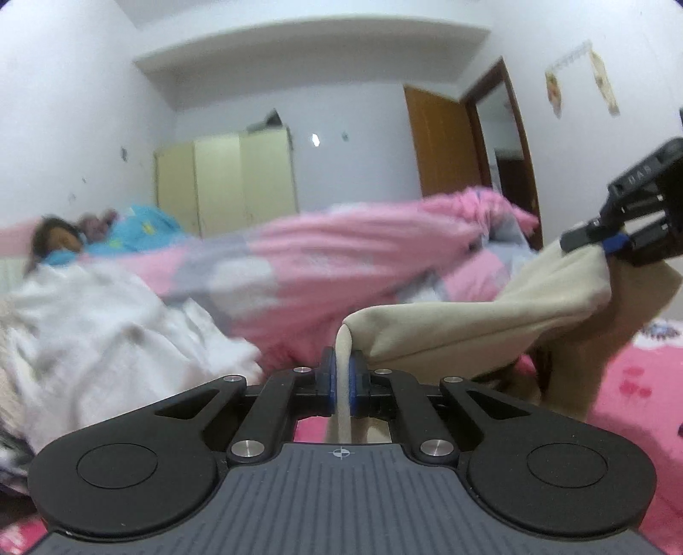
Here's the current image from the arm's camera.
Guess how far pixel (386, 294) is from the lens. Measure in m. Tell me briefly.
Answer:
Depth: 0.73 m.
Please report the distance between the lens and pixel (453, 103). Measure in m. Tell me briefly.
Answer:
I'd estimate 2.43 m.
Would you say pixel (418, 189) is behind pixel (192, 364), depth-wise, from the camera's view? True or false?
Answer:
true
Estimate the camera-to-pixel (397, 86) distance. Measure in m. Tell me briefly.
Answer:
I'd say 2.50 m.
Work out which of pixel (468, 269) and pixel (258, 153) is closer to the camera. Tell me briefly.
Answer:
Pixel (468, 269) is closer.
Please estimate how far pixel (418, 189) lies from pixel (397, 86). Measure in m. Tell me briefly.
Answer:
1.01 m
